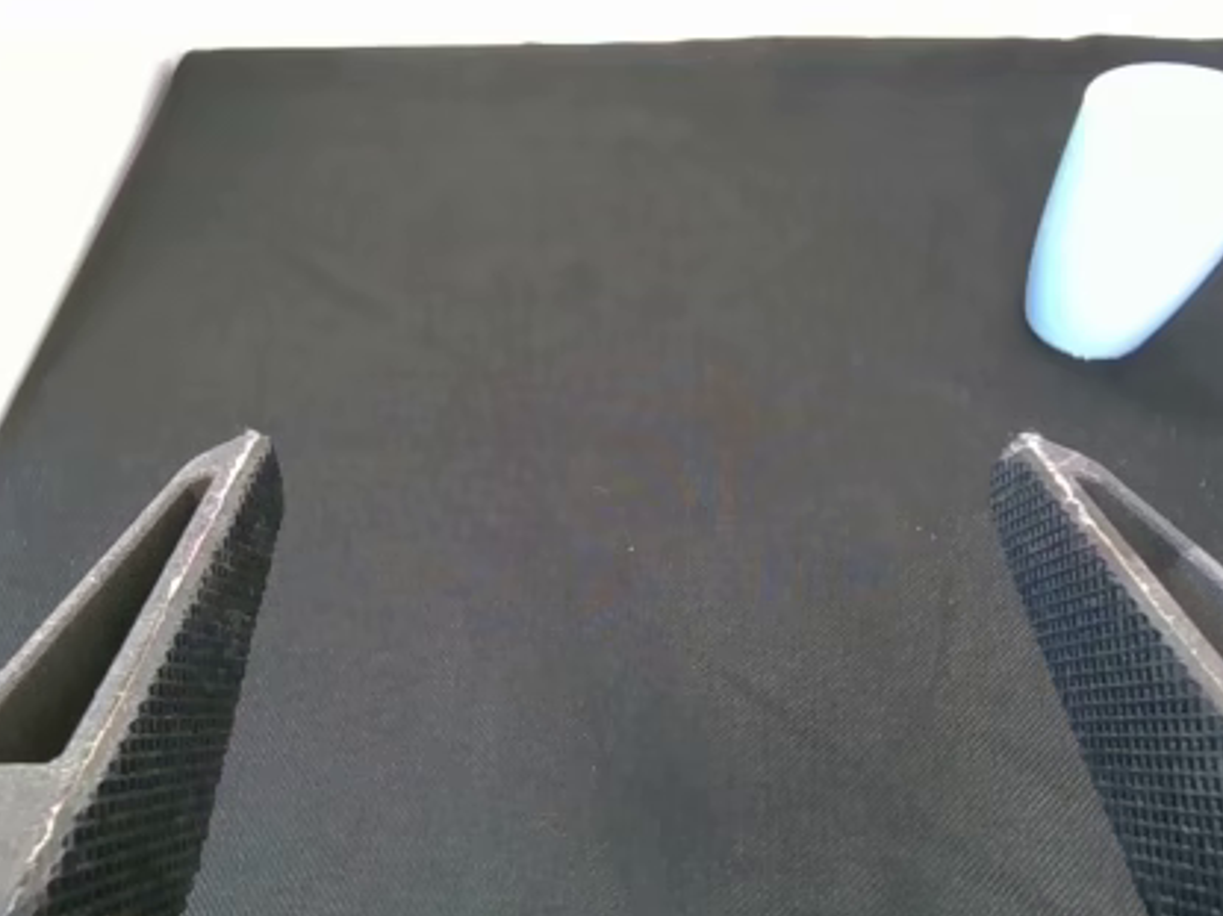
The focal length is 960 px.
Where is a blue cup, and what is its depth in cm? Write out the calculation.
Position in the image: (1150, 210)
Opposite edges: (1065, 146), (1218, 261)
Apparent size = √((1218 - 1065)² + (261 - 146)²) = 191 px
Actual size ≈ 7.4 cm
Depth = focal length × actual size / apparent size = 960 × 7.4 / 191 = 37.2 cm
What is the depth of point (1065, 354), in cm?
42.3
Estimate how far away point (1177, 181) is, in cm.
34.1
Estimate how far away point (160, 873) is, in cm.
8.6
